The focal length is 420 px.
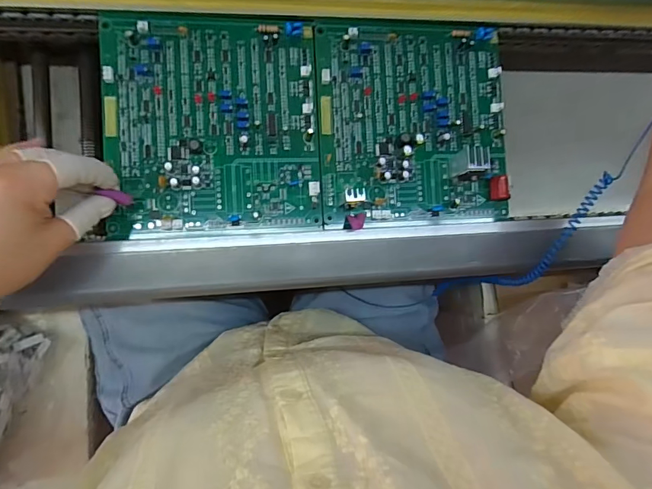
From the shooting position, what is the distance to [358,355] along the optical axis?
321mm

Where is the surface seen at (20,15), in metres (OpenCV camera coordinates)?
(-0.254, -0.190, 0.349)

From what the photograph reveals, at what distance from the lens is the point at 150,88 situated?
1.172 ft

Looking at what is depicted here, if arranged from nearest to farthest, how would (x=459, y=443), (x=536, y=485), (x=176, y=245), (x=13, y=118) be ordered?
(x=536, y=485) < (x=459, y=443) < (x=176, y=245) < (x=13, y=118)

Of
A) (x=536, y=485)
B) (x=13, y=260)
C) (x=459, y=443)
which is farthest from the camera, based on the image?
(x=13, y=260)

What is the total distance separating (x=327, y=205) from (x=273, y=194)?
4.9 centimetres

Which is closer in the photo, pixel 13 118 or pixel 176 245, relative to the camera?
pixel 176 245

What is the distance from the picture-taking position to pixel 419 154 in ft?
1.286

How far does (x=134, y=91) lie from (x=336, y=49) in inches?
7.13

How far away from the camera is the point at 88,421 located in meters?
0.554

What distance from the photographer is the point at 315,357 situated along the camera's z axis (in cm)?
32.8

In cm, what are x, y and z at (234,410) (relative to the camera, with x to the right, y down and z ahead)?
(-6.0, 11.0, 27.6)

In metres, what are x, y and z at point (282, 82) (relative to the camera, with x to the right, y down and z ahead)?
(-0.039, -0.145, 0.375)

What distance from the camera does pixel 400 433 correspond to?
24.7cm

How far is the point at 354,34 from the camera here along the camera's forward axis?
1.258 ft

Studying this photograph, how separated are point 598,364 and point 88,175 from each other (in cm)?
34.4

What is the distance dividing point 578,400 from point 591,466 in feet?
0.180

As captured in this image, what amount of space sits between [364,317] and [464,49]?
32.9 centimetres

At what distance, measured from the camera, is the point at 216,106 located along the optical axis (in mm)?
364

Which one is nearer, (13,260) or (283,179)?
(13,260)

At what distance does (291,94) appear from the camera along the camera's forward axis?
376 mm

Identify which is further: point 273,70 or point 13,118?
point 13,118

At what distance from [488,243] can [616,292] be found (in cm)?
12.5
